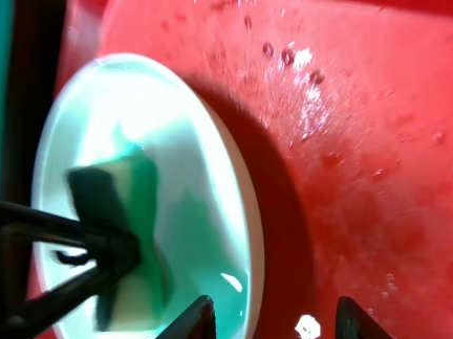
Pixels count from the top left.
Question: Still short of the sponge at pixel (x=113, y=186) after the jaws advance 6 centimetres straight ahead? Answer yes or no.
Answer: Yes

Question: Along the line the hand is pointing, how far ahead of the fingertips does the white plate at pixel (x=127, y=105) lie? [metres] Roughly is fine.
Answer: 0.11 metres.

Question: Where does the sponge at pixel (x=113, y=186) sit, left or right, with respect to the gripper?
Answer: Left, that's it.

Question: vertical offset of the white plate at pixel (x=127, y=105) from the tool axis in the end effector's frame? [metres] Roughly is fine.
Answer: You'd move 0.04 metres up.

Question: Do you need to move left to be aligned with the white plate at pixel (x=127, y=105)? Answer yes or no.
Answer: Yes

